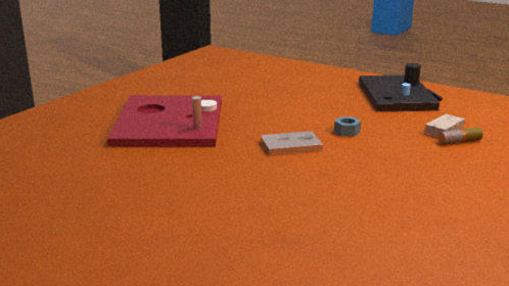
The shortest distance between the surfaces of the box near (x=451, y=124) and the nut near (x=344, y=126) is 11 centimetres.
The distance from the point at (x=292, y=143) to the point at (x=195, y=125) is 17 centimetres.
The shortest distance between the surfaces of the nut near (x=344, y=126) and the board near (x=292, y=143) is 5 centimetres.
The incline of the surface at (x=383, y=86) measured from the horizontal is 0 deg.
